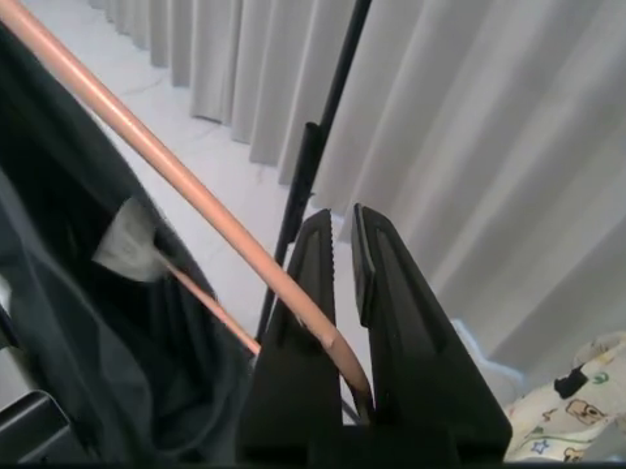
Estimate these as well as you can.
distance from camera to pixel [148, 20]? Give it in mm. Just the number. 2056
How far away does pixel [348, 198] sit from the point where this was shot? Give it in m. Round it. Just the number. 1.63
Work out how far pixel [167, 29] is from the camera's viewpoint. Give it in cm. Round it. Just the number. 201
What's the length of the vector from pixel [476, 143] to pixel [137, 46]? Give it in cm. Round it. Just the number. 196
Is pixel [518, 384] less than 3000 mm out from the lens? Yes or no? Yes.
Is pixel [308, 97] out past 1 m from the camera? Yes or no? Yes.
